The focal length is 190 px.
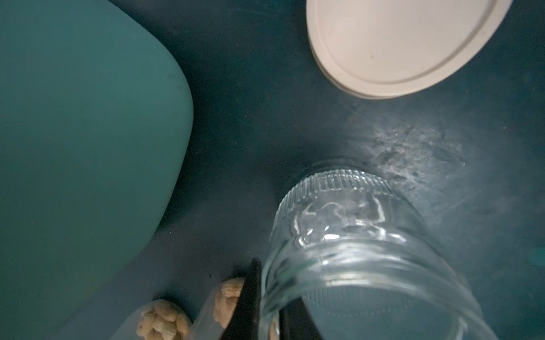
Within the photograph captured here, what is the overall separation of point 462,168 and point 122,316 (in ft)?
1.158

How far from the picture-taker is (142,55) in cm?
9.2

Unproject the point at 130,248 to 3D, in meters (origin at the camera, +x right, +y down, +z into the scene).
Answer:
(-0.094, 0.054, 0.129)

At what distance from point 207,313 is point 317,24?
9.04 inches

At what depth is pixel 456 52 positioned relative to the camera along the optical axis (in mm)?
81

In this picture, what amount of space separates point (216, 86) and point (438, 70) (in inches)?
4.64

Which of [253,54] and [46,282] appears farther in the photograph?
[253,54]

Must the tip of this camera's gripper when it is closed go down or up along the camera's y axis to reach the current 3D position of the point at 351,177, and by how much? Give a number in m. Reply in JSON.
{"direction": "up", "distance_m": 0.043}

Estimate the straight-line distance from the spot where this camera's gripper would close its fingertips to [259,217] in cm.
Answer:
5.2

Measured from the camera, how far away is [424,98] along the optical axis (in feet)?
0.330

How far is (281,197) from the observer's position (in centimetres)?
13.7

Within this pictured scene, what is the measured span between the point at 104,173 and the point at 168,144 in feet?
0.128

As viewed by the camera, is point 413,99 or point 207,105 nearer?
point 413,99

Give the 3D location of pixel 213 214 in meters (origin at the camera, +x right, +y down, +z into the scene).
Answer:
(-0.046, 0.039, 0.155)

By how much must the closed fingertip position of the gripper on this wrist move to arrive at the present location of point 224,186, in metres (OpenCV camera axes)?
(-0.034, -0.035, 0.050)

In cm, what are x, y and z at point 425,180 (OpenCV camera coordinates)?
(9.1, 0.9, 11.1)

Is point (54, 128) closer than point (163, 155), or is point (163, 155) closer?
point (54, 128)

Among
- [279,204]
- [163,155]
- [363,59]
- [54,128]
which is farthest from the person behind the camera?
[279,204]

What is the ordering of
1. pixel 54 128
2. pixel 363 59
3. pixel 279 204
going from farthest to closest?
pixel 279 204
pixel 363 59
pixel 54 128

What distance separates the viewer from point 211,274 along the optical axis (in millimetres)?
174

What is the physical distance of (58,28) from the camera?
64 millimetres

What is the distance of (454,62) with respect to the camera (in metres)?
0.081

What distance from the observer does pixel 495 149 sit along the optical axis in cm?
9.9

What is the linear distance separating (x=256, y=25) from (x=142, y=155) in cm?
9.3

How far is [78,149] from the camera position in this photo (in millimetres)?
68

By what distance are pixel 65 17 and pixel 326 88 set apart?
114 mm

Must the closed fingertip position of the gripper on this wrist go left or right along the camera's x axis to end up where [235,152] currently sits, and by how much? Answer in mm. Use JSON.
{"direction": "left", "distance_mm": 24}
